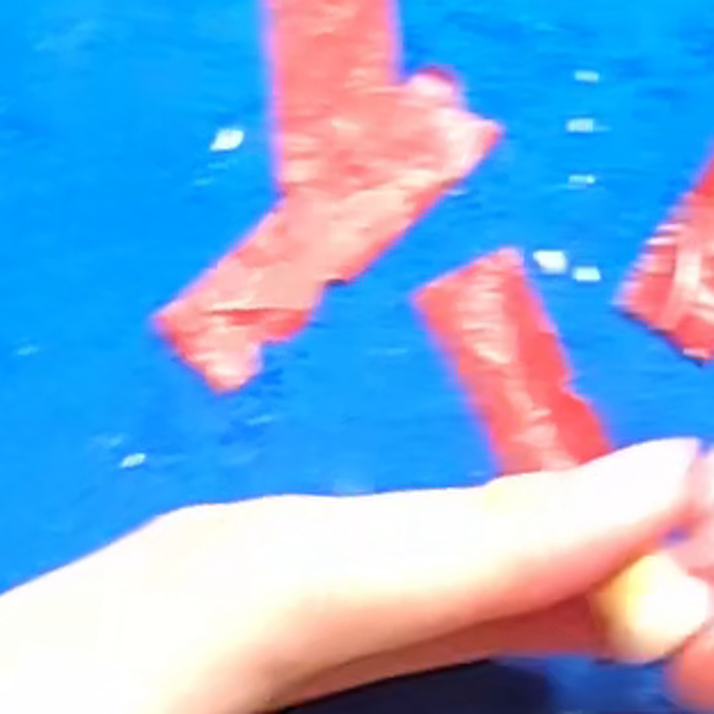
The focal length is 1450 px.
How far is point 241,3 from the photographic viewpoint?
234 mm

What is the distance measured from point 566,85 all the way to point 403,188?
1.23 inches

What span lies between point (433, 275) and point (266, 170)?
0.031m

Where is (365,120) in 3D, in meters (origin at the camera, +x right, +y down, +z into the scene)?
(0.001, -0.036, 0.227)

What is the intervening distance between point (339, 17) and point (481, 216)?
0.131ft

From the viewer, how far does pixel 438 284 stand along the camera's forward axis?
0.219 meters

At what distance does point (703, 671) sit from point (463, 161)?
0.102m

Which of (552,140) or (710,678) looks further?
(552,140)

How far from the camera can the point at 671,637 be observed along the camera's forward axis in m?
0.147

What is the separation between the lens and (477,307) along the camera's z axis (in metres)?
0.218

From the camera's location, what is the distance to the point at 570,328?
0.217 metres

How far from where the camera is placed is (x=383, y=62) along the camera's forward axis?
230 mm

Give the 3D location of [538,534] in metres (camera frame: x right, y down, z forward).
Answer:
(0.018, 0.017, 0.141)

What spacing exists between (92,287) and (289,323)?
0.030 m

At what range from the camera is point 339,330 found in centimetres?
21.6

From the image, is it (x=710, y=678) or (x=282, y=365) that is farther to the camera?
(x=282, y=365)

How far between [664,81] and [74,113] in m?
0.092

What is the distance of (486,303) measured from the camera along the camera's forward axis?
8.59 inches

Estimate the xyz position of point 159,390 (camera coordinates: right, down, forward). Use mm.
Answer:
(-29, 5, 212)

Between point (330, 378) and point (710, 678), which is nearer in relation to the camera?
point (710, 678)

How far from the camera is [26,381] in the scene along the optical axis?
21.2cm
